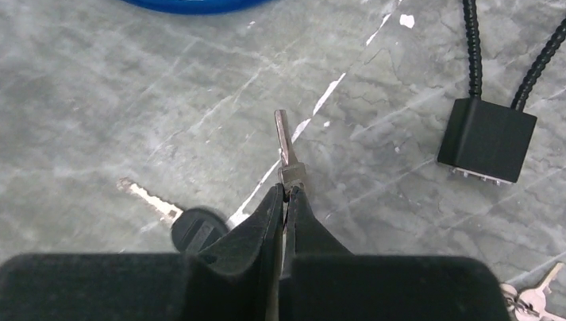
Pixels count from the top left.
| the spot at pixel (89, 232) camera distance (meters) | 0.183 |
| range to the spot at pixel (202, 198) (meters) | 0.176 |
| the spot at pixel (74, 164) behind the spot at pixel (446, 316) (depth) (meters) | 0.149 |
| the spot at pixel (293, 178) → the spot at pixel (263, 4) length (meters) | 0.083 |
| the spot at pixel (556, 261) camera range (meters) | 0.167 |
